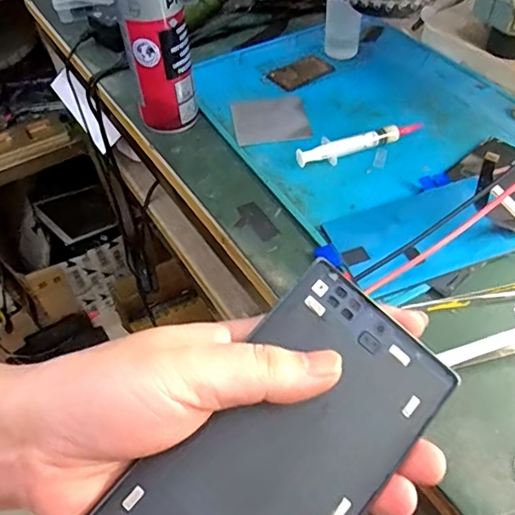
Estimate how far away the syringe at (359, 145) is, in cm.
42.0
